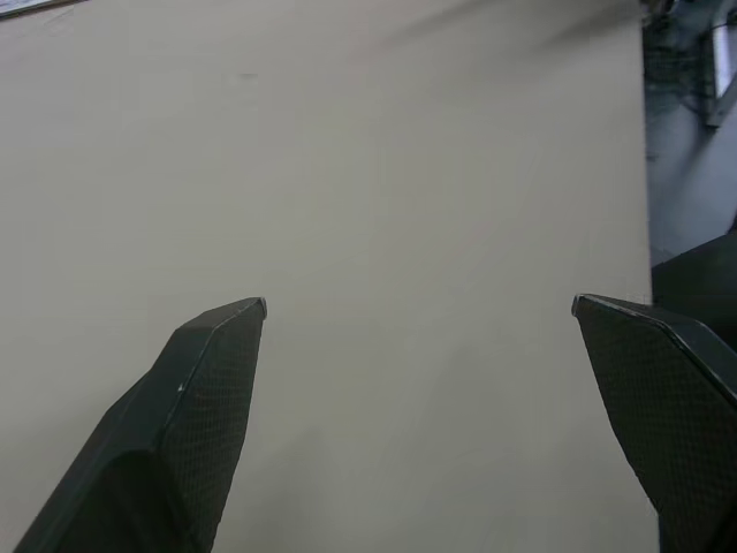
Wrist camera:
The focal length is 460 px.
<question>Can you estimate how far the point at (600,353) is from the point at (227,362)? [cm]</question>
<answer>around 7.2 centimetres</answer>
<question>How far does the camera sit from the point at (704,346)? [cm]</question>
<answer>around 6.7 centimetres</answer>
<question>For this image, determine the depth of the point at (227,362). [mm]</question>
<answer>around 76 millimetres</answer>
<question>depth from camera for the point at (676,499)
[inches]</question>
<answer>around 2.7 inches</answer>
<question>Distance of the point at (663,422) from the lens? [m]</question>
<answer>around 0.071 metres</answer>
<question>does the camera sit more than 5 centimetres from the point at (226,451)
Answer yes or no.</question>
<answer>yes</answer>
